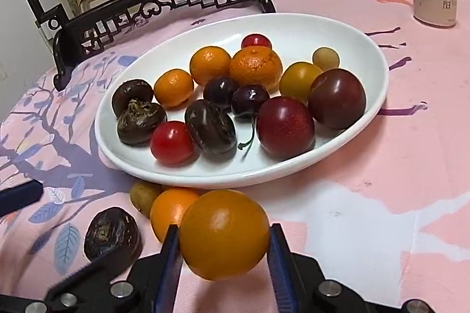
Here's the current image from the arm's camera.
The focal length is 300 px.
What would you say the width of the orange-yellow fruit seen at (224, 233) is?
0.034m.

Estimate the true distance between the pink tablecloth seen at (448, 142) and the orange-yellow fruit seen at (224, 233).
0.173m.

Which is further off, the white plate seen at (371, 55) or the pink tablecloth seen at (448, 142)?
The white plate.

